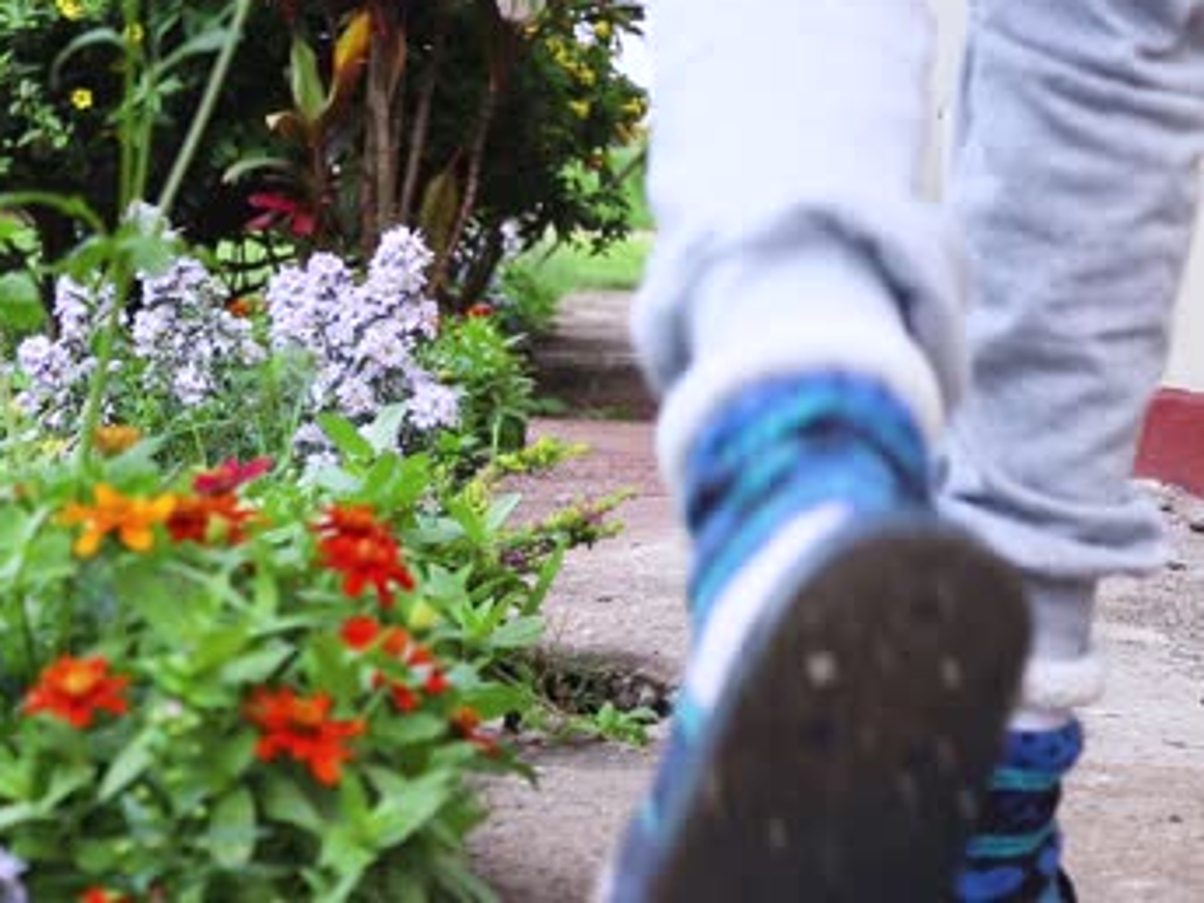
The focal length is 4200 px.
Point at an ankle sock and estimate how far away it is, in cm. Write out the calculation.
Location: (796, 467)
Edges: (691, 526), (904, 407)
Apparent size = sqrt((904 - 691)^2 + (526 - 407)^2) = 244 px
True size: about 9.5 cm
Depth = focal length * true size / apparent size = 4200 * 9.5 / 244 = 163.5 cm
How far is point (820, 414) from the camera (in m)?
1.631
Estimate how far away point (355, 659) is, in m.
1.801
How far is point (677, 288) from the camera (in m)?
1.682
